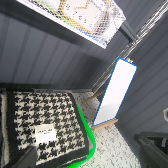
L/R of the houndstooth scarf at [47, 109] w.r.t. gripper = left
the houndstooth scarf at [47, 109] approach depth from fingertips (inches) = 6.9
